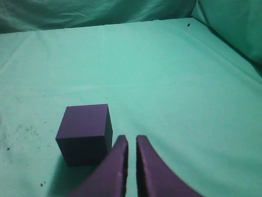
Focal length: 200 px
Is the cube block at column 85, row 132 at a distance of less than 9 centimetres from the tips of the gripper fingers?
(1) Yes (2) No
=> (2) No
